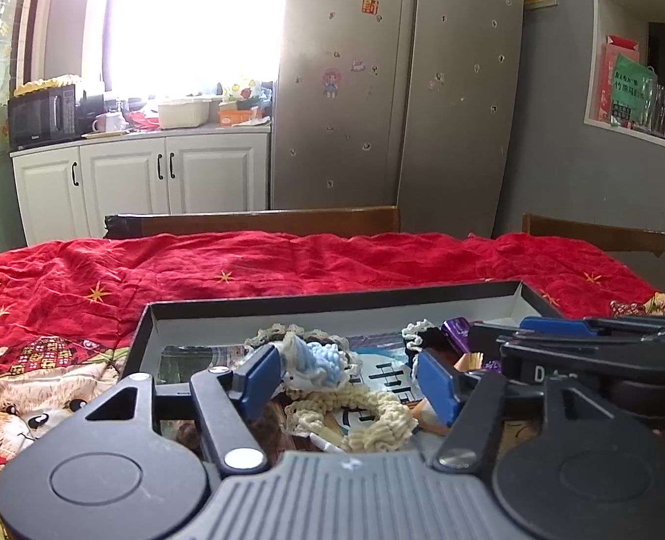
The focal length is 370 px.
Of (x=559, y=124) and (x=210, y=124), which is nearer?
(x=559, y=124)

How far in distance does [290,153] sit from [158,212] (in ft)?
2.493

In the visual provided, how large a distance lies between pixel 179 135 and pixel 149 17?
2.930 feet

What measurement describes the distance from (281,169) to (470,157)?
721mm

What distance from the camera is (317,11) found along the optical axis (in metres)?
0.978

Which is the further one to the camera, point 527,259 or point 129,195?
point 129,195

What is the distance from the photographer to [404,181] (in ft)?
4.281

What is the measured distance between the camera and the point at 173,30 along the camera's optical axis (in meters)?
1.553

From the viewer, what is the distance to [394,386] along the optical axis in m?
0.238

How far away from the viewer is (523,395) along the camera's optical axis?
85 millimetres

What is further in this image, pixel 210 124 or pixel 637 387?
pixel 210 124

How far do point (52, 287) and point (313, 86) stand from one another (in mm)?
1040

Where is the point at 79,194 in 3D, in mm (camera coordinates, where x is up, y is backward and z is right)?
(352, -1420, -1213)

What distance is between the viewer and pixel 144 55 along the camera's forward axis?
1.580m

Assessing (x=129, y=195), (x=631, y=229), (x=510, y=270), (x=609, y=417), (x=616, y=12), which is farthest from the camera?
(x=129, y=195)

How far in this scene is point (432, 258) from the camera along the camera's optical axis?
420 mm

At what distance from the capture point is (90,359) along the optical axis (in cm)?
23.8

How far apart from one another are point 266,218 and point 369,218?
0.158m

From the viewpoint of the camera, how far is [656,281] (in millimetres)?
516

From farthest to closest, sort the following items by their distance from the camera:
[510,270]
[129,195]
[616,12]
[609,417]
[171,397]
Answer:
[129,195], [616,12], [510,270], [171,397], [609,417]

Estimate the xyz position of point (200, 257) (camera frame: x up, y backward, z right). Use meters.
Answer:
(0.014, -0.393, -0.148)

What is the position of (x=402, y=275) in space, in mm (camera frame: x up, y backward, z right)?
(-6, -399, 77)

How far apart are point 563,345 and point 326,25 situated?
1220mm
